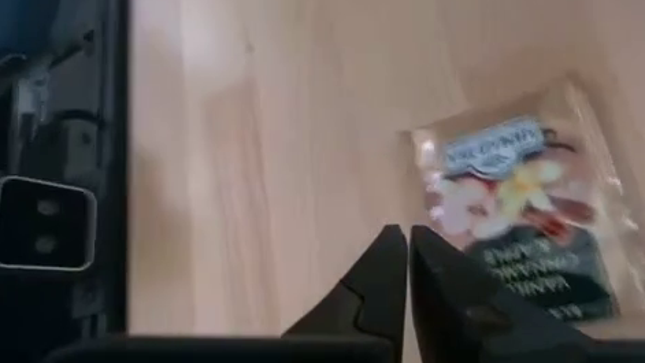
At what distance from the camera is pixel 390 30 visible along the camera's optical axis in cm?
18.5

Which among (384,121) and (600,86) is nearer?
(600,86)

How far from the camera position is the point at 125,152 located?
0.875 feet

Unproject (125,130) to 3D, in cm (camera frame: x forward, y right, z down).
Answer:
(27.2, -11.4, -3.0)

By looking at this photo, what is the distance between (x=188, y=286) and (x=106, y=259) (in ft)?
0.18

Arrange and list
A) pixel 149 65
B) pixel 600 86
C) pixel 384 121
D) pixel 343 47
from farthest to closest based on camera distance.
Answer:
pixel 149 65, pixel 343 47, pixel 384 121, pixel 600 86

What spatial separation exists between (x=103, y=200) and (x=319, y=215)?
0.441 feet

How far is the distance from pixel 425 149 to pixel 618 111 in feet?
0.21

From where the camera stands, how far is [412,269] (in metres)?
0.09

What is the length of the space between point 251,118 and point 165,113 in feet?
0.21

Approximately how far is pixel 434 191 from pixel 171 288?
0.444 ft

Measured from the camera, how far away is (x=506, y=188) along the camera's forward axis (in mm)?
145

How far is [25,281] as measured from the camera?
214mm

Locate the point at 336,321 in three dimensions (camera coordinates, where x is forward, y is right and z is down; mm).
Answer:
(61, 2, 19)

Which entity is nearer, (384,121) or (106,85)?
(384,121)

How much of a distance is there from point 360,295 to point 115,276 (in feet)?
0.68

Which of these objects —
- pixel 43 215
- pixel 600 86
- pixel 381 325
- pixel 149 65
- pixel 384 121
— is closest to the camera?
pixel 381 325

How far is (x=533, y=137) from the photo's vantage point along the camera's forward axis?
14.4cm

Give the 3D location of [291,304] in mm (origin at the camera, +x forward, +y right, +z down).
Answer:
(180, -12, 49)

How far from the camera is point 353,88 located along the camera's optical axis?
0.618 feet

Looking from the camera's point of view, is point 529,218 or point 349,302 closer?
point 349,302

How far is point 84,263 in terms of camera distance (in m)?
0.23

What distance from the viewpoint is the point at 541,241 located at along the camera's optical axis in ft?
0.44
